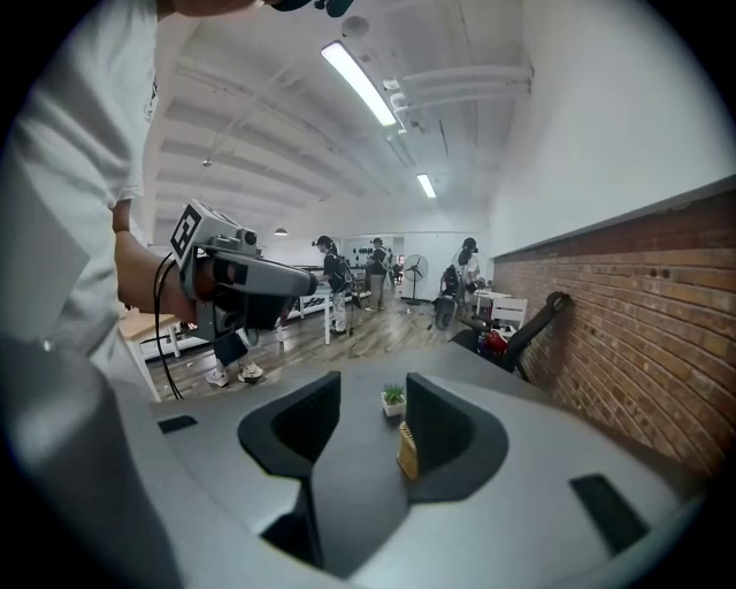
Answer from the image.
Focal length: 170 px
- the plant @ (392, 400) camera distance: 15.8 inches
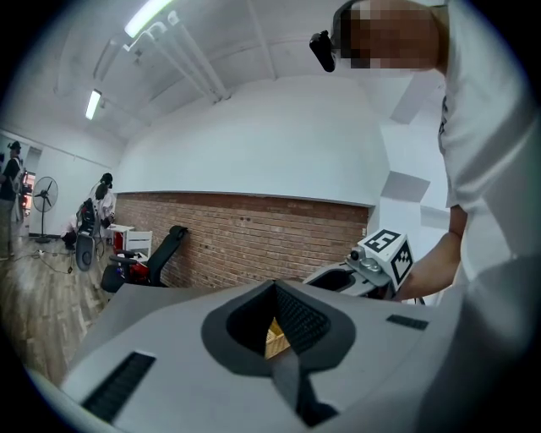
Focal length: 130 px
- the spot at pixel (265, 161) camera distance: 43.0 inches
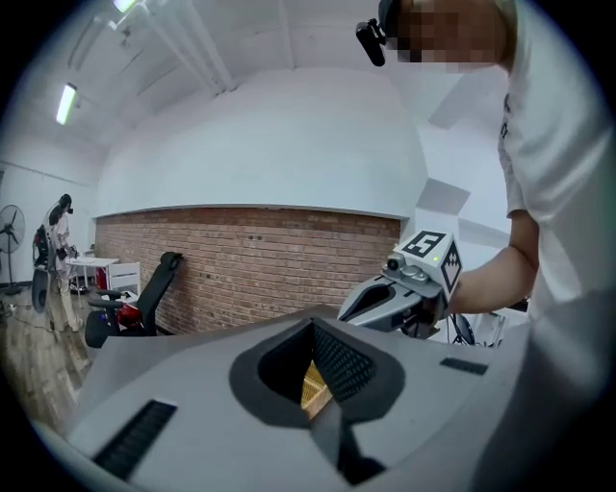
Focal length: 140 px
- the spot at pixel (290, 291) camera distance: 42.5 inches
